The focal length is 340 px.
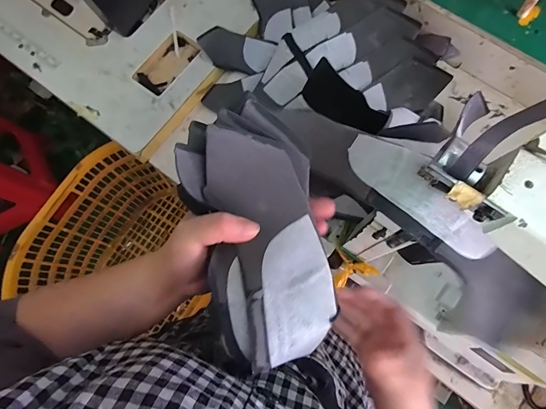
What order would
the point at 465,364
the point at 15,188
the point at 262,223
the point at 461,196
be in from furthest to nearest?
the point at 15,188 > the point at 465,364 > the point at 262,223 > the point at 461,196

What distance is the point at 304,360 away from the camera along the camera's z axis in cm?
41.0

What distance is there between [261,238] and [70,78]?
0.649 m

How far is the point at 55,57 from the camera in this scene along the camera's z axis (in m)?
0.716

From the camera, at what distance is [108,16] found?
688mm

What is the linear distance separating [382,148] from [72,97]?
25.16 inches

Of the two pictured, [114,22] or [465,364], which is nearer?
[465,364]

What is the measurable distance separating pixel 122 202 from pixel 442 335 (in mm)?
940

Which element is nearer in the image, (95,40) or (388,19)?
(388,19)

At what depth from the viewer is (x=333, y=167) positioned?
334 mm

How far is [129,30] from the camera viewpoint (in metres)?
0.739

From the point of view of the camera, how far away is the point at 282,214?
0.905ft

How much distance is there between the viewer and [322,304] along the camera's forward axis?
0.267 metres

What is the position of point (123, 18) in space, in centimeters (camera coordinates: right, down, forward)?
(-30.7, -38.3, 70.9)

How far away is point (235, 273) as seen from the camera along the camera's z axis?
0.891 feet

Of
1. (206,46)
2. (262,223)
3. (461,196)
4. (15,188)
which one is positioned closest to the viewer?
(461,196)

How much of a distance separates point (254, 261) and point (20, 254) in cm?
83.4

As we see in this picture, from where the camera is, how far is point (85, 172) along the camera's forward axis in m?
0.895

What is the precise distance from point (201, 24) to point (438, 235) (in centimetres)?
65.5

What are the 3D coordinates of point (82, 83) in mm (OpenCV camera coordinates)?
(-383, -243, 689)

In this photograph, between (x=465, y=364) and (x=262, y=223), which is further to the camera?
(x=465, y=364)

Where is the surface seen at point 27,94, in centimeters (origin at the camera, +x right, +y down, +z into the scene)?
(-114.9, -51.5, 160.8)

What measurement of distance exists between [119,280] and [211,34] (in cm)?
53.0
